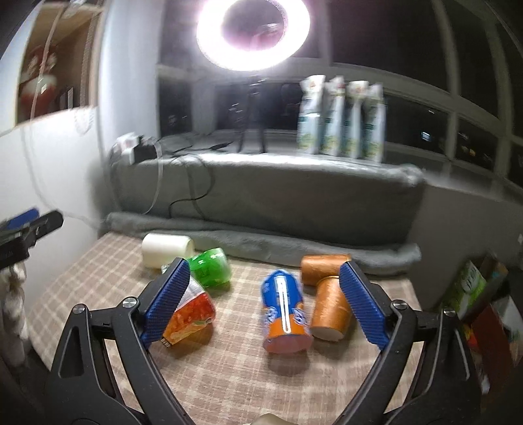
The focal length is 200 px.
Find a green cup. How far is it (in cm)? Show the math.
Pixel: (209, 267)
Opposite edges: (203, 252), (217, 285)
Size in pixels = sqrt((217 - 203)^2 + (285 - 252)^2) = 36 px
Actual size: about 6.3 cm
Depth = focal length * actual size / size in pixels = 200 * 6.3 / 36 = 35.0 cm
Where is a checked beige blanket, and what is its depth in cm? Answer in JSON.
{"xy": [220, 374], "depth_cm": 19.5}
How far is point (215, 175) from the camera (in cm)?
42.1
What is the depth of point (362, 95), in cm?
42.5
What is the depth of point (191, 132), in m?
1.109
